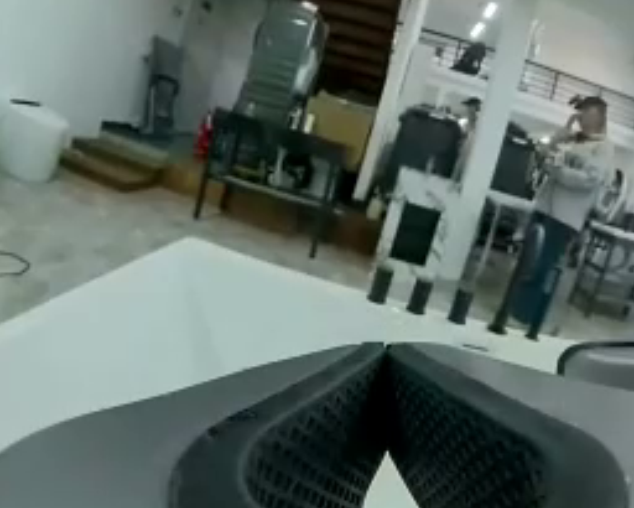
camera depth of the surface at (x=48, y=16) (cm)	235
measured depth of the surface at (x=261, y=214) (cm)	314
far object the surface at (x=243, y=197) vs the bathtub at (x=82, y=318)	surface at (x=243, y=197)
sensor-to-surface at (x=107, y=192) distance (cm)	279
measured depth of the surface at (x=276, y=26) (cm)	301
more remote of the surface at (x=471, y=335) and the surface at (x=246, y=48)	surface at (x=246, y=48)
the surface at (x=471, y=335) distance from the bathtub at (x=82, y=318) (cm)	77
